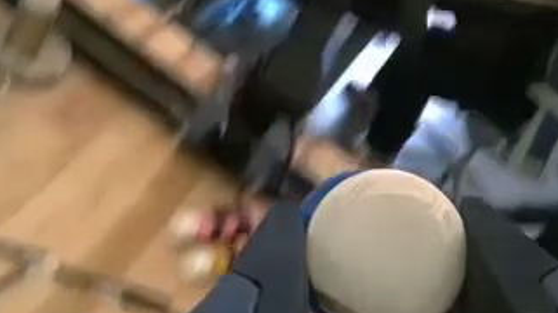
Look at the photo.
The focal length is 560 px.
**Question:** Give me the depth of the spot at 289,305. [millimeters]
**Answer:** 73 mm

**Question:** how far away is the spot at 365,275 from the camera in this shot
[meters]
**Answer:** 0.09 m

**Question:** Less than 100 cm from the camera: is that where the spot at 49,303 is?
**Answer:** yes

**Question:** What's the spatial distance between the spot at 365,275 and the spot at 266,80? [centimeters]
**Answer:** 52 cm

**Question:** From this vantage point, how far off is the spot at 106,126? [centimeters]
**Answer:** 64 cm

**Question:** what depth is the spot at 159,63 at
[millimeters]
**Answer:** 739 mm

